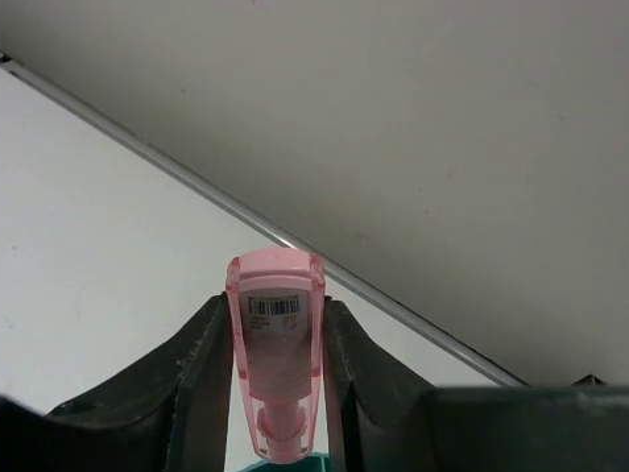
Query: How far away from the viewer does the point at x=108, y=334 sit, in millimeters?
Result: 331 mm
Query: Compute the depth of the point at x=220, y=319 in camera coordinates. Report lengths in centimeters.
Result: 12.4 cm
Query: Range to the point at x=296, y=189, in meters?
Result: 0.505 m
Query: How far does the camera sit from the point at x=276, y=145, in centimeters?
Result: 48.6 cm
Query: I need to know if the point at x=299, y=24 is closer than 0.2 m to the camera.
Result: no
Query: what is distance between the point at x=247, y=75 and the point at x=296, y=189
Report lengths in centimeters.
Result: 11.5 cm
